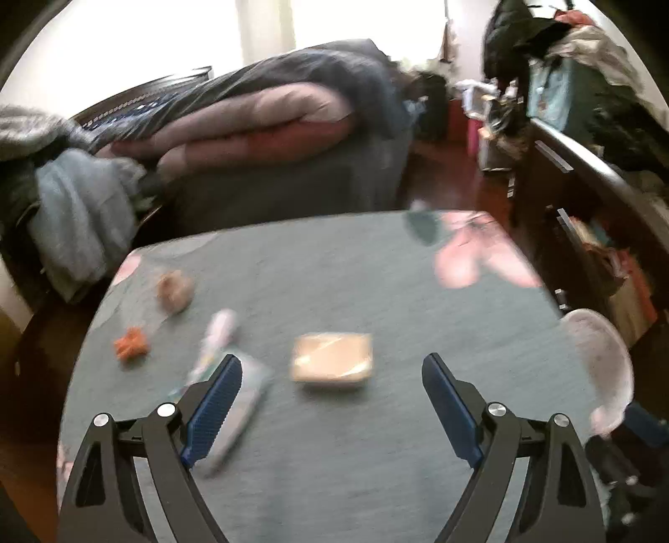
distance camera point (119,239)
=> Seen from the camera, point (119,239) lies at a depth of 46.2 centimeters.
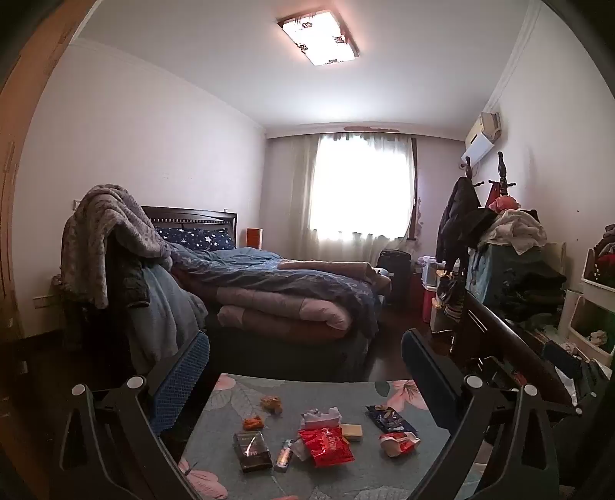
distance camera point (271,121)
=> Seen from the camera, point (271,121) lies at a depth of 330.5 centimeters.
